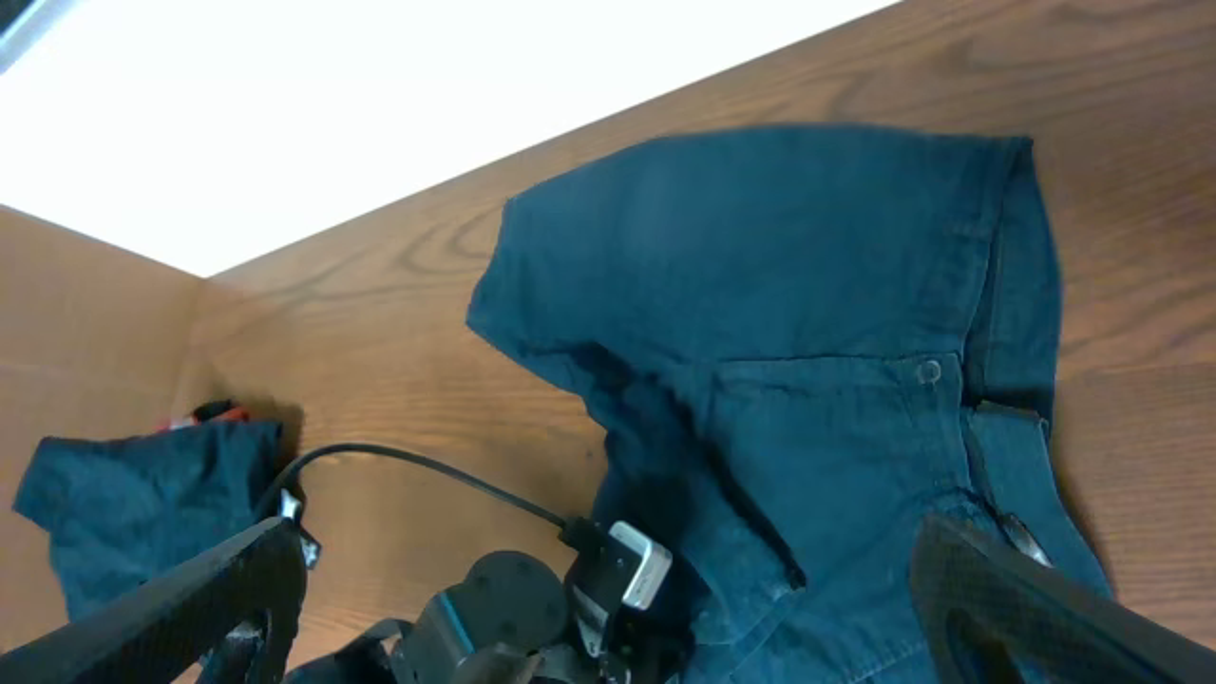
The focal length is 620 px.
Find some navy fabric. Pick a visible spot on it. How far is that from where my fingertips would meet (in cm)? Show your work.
Where the fingertips would meet: pixel (600, 565), depth ≈ 9.5 cm
Navy fabric: pixel (137, 500), depth ≈ 72.1 cm
Forward = object depth − fingertip depth = 72.1 − 9.5 = 62.6 cm
Right of the fingertips ≈ -54.8 cm
Down from the fingertips ≈ 15.6 cm
Total distance = √(forward² + right² + down²) = √(62.6² + (-54.8)² + 15.6²) = 84.6 cm
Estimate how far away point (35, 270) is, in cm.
86.8
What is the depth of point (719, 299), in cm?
53.6
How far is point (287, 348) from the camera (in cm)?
86.3
